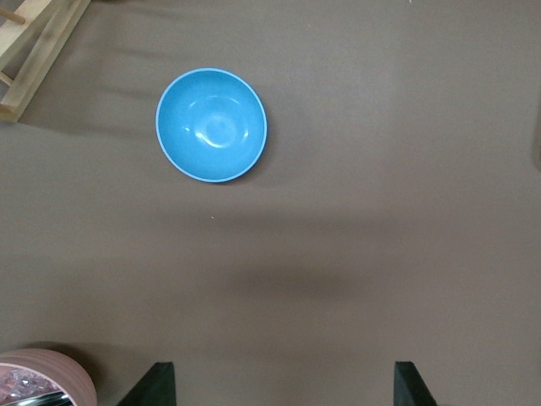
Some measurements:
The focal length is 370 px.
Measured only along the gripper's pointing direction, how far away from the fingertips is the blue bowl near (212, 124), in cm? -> ~34.4 cm
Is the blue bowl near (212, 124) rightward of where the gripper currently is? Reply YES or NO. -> NO
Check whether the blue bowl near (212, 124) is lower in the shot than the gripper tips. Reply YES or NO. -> NO
